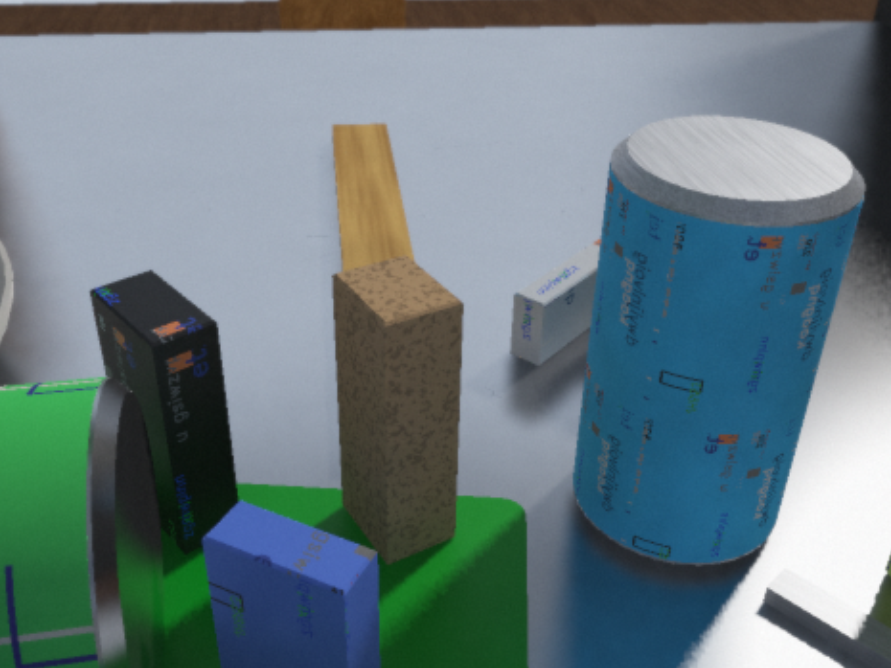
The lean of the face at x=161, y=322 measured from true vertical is 90°.
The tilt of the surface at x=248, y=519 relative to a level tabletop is 0°.
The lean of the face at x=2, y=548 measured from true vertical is 49°.
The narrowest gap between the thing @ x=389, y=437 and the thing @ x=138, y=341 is 3.2 centimetres.
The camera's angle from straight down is 57°.
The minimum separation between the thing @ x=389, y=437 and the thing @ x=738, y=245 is 4.2 centimetres.
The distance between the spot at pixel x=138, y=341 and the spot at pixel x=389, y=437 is 7.2 centimetres.
